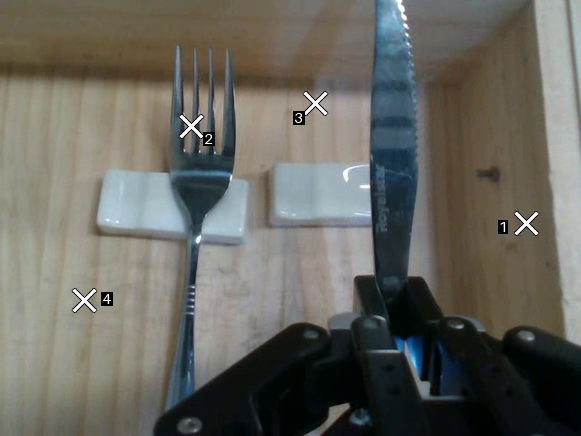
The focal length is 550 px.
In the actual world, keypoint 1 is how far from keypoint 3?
The distance is about 13.7 cm.
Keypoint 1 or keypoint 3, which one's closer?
Keypoint 1 is closer.
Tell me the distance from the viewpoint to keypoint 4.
I'd estimate 28.7 cm.
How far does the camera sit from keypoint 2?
About 29.3 cm from the camera.
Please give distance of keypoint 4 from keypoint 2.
About 10.6 cm, straight-line.
